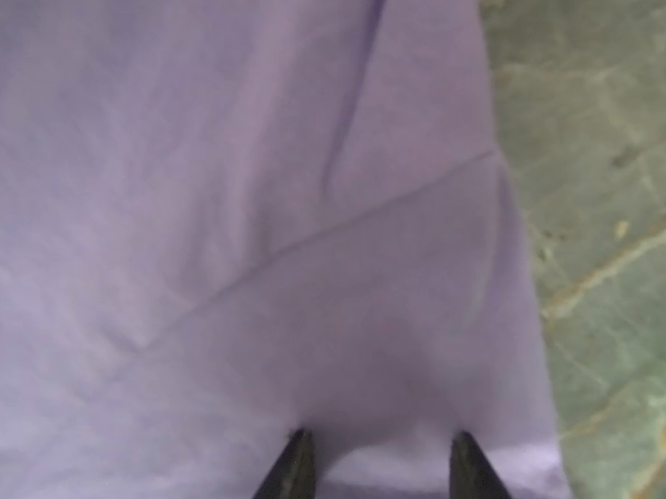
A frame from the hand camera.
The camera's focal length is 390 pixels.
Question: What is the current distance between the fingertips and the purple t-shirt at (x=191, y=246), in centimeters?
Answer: 6.3

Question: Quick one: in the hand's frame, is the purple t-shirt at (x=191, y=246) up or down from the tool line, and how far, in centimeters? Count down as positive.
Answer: -4.8

